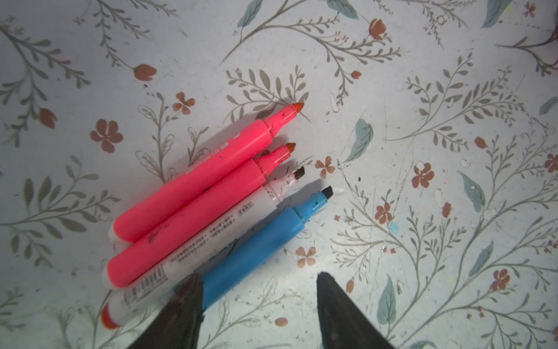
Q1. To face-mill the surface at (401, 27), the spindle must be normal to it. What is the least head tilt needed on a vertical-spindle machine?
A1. 0°

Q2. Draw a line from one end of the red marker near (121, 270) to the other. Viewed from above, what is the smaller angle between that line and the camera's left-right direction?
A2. 35°

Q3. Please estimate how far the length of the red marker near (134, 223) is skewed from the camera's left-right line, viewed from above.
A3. 34°

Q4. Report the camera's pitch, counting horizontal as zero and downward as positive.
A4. 79°

